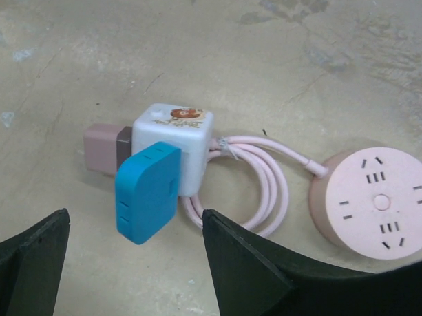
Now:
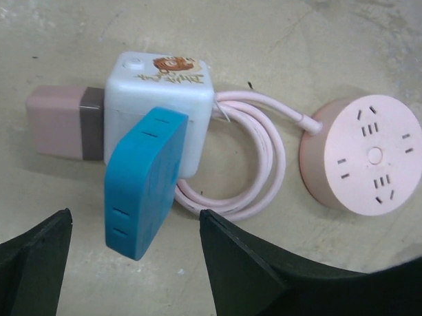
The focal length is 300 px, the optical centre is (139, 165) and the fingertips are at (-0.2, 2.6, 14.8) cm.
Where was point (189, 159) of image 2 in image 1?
[188, 182]
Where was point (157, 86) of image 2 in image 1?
[165, 128]
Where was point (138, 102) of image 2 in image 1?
[152, 138]
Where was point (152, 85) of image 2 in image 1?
[161, 127]
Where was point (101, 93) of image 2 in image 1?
[130, 131]
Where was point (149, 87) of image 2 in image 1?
[159, 128]
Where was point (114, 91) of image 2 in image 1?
[137, 129]
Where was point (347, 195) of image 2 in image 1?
[350, 236]
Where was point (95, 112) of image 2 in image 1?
[127, 143]
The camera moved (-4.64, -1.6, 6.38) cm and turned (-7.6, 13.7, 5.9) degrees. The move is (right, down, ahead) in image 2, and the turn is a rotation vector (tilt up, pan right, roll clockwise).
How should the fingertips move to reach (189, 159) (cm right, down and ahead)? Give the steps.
In image 1: (188, 182)
Lens distortion: small
Corrected for the turn = (188, 182) rotated by (7.6, -13.7, -5.9) degrees = (115, 141)
Parallax in x = 115 - 189 = -74 px
Pixels from centre = 115 - 139 = -24 px
Depth = (focal length * move right - pixels from centre * move ahead) / parallax = (300 * (-4.64) - (-24) * 6.38) / (-74) = (-1392 - (-153.12)) / (-74) = -1238.88 / (-74) = 16.7 cm
Right of the camera = (x - centre x) * depth / focal length = (189 - 139) * 16.7 / 300 = 2.8 cm
Down from the camera = (y - centre y) * depth / focal length = (159 - 165) * 16.7 / 300 = -0.3 cm
From the fingertips = (right, down, depth) - fingertips = (2.8, -0.3, 16.7) - (-0.2, 2.6, 14.8) = (3.0, -2.9, 1.9) cm
If I closed now, would that point be between the fingertips? no
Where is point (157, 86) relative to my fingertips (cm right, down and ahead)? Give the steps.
In image 1: (165, 128)
Lens distortion: small
Corrected for the turn = (165, 128) rotated by (7.6, -13.7, -5.9) degrees = (86, 87)
Parallax in x = 86 - 157 = -71 px
Pixels from centre = 86 - 139 = -53 px
Depth = (focal length * move right - pixels from centre * move ahead) / parallax = (300 * (-4.64) - (-53) * 6.38) / (-71) = (-1392 - (-338.14)) / (-71) = -1053.86 / (-71) = 14.8 cm
Right of the camera = (x - centre x) * depth / focal length = (157 - 139) * 14.8 / 300 = 0.9 cm
Down from the camera = (y - centre y) * depth / focal length = (86 - 165) * 14.8 / 300 = -3.9 cm
From the fingertips = (right, down, depth) - fingertips = (0.9, -3.9, 14.8) - (-0.2, 2.6, 14.8) = (1.1, -6.5, 0.0) cm
If I closed now, would that point be between the fingertips? no
